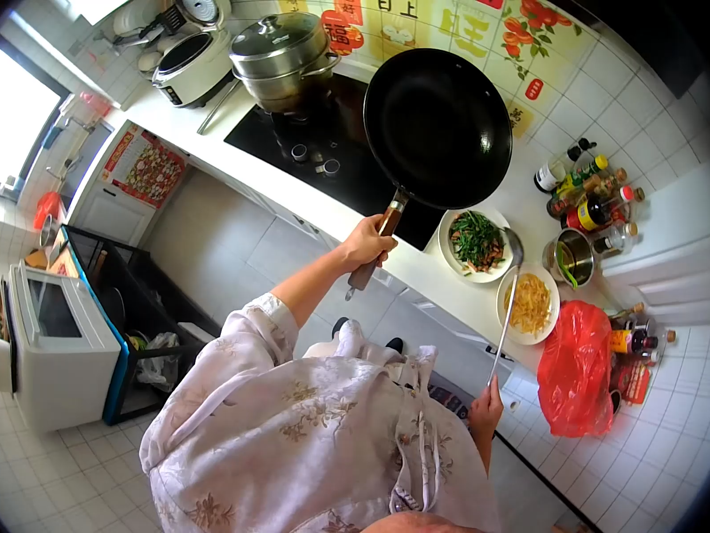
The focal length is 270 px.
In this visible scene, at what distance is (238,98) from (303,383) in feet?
3.242

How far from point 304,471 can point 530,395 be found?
1267 millimetres

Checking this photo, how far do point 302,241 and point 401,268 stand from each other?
0.877 metres

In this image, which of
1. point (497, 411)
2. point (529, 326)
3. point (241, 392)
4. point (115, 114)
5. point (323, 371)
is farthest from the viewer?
point (115, 114)

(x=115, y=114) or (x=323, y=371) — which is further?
(x=115, y=114)

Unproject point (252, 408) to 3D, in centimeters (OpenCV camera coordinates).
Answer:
(-9.3, 13.0, 21.3)

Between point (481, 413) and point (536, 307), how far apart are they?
335mm

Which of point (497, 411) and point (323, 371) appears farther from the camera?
point (497, 411)

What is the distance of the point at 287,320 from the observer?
1.273 feet

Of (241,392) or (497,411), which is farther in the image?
(497,411)

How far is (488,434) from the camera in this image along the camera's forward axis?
16.14 inches

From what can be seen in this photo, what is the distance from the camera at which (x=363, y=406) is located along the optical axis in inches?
10.33

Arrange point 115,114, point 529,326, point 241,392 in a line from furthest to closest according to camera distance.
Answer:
point 115,114, point 529,326, point 241,392

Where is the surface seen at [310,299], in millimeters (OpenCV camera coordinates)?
(-68, 51, 416)

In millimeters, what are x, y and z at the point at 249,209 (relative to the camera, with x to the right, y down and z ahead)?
(-614, -336, 1498)

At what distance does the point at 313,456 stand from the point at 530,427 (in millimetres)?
1120

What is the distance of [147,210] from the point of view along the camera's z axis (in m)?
1.452

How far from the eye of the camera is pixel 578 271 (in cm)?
61.0

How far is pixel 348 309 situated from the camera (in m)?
1.468

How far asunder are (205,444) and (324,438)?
10.1 cm

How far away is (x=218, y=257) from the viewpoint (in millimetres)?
1525

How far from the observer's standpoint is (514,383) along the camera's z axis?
1.157 meters

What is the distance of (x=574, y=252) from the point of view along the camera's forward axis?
2.006 ft
